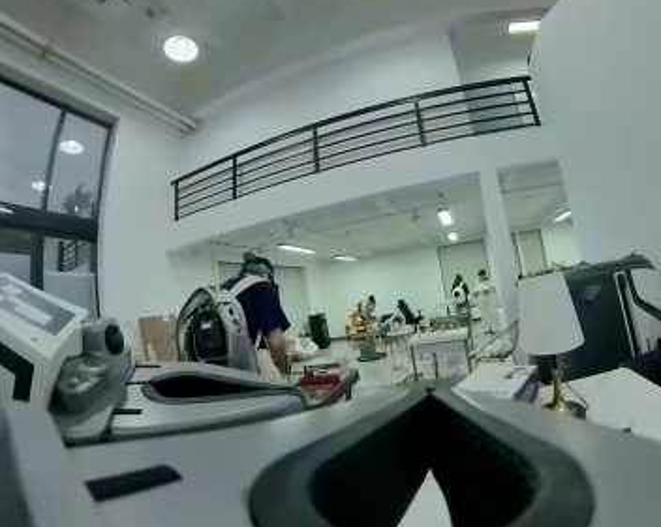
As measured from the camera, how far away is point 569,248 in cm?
554.5

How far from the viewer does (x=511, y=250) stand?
262.4cm

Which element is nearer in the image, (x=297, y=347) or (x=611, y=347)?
(x=611, y=347)

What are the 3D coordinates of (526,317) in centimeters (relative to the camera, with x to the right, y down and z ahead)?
(43.8, 13.2, 53.4)

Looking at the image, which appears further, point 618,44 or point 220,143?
point 220,143

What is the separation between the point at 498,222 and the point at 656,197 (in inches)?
70.32

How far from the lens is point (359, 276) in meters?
6.974

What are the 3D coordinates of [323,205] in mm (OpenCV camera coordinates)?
(-101, -759, 3763)

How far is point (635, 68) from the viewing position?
0.810 metres

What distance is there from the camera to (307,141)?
4.109 m

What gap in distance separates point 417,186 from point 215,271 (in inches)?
186.23

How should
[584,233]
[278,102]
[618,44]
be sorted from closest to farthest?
[618,44], [584,233], [278,102]

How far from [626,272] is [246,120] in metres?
5.613

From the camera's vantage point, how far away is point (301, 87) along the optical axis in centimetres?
441.4

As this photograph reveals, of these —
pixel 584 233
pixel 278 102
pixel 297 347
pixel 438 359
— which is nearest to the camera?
pixel 584 233

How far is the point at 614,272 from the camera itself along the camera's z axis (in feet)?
3.346

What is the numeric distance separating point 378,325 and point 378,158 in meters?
3.918

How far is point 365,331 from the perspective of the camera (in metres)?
6.377

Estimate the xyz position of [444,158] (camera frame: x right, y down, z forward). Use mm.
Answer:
(1299, -1279, 3055)

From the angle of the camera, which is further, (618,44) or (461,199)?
(461,199)

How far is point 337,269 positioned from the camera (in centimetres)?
727.5

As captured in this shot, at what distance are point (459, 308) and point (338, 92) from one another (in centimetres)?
458.3

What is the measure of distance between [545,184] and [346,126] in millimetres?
3126
